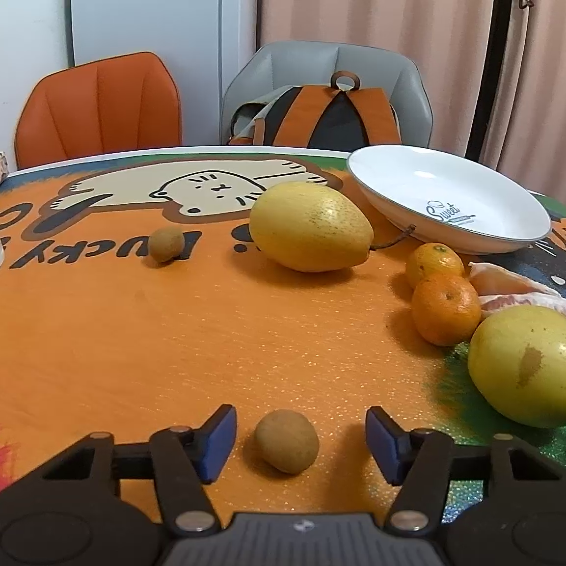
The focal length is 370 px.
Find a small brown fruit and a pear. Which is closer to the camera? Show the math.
Small brown fruit: at (285, 437), depth ≈ 14.4 cm
Pear: at (305, 227), depth ≈ 21.5 cm
Depths: 14.4 < 21.5
Closer to the camera: small brown fruit
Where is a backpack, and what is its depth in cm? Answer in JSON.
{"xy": [312, 116], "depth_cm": 64.2}
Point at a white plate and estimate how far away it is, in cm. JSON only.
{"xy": [457, 202], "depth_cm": 35.2}
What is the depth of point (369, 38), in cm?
108.8
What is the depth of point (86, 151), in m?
0.812
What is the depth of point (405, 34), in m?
1.059
